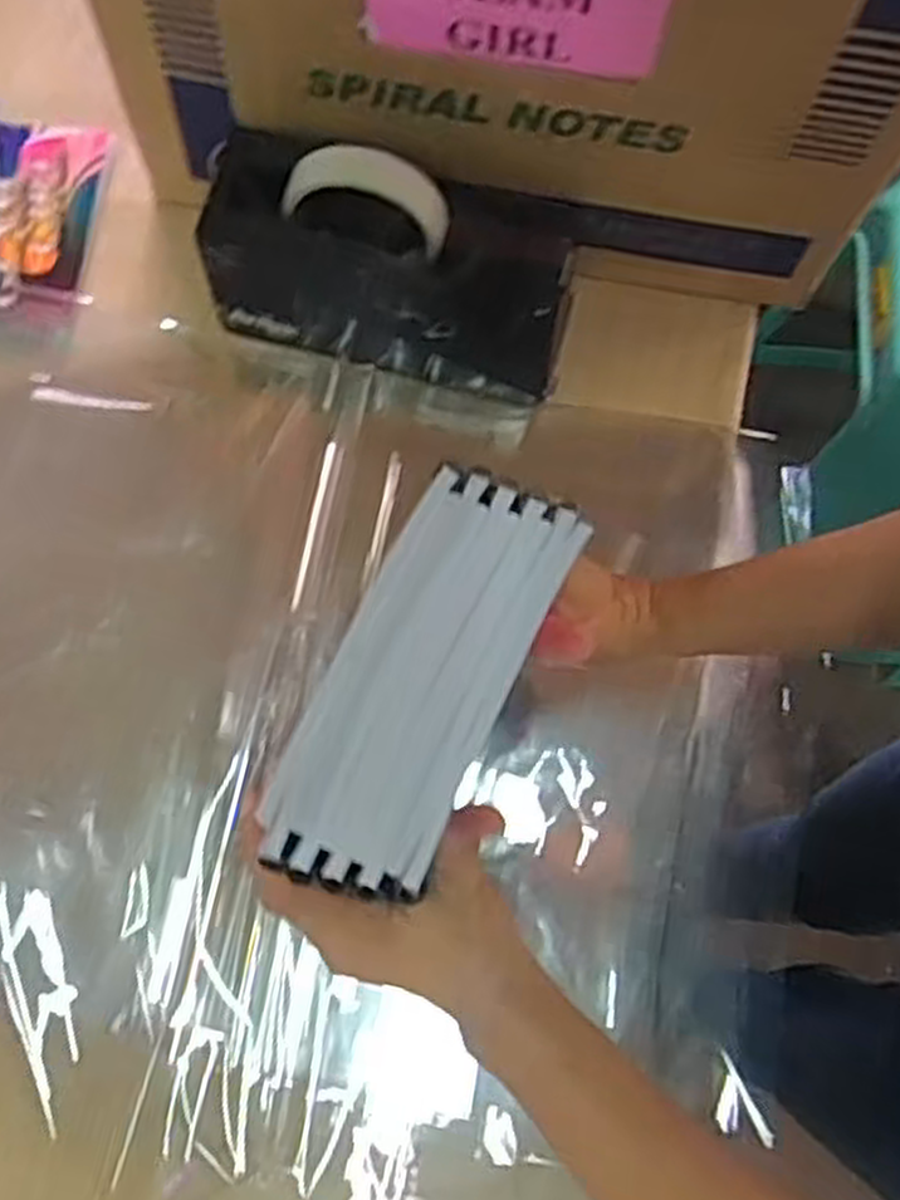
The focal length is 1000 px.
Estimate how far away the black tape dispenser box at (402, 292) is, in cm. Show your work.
Endpoints: (198, 219), (561, 316)
Actual size ≈ 20.5 cm
Size in pixels = √((561 - 198)² + (316 - 219)²) = 376 px
Distance = focal length × actual size / size in pixels = 1000 × 20.5 / 376 = 54.5 cm
